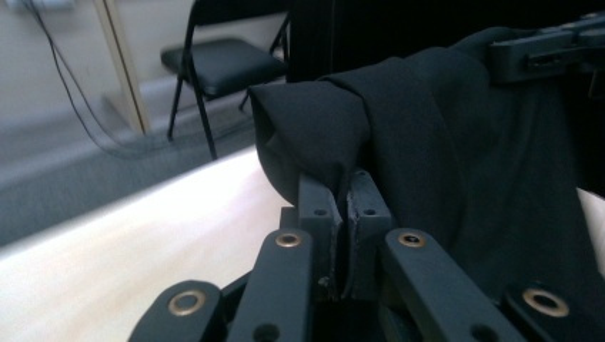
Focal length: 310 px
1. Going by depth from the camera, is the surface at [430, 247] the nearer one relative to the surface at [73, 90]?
Yes
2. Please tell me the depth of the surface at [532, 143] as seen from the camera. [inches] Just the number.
7.7
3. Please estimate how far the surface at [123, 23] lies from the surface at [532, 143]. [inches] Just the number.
54.8
